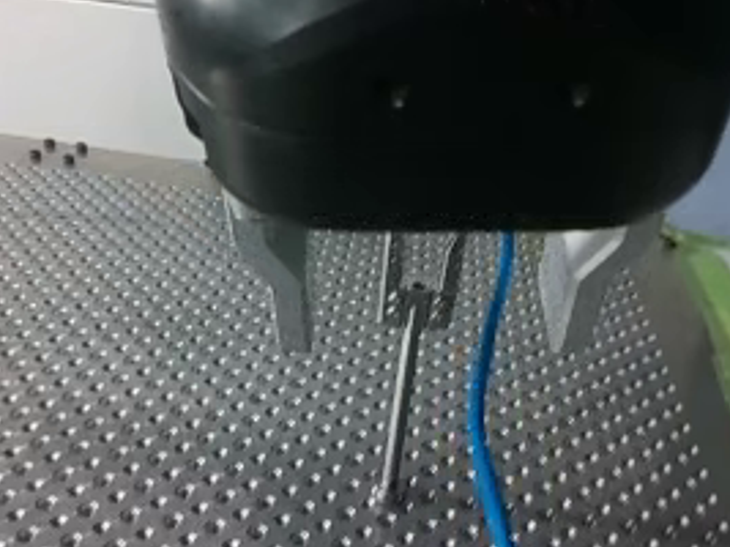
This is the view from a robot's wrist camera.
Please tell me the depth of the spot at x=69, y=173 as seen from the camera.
It's 71.9 cm away.
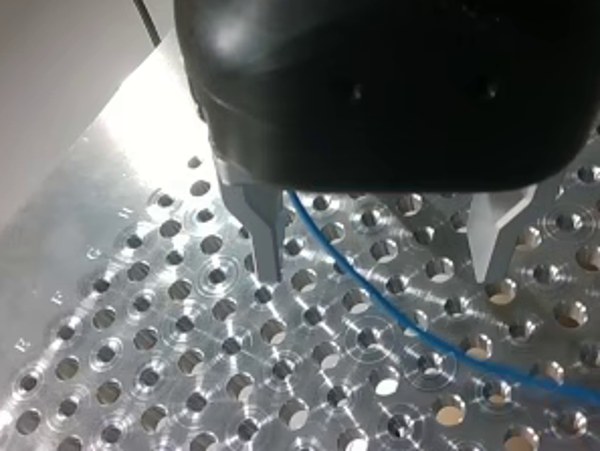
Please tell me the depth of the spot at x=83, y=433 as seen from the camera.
It's 19.6 cm away.
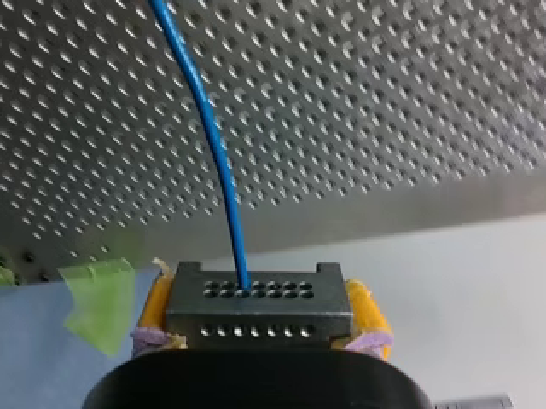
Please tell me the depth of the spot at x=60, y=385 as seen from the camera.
It's 65.7 cm away.
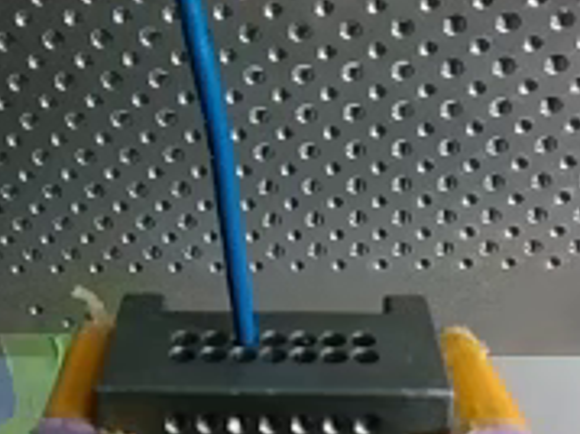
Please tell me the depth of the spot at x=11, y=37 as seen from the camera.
It's 39.8 cm away.
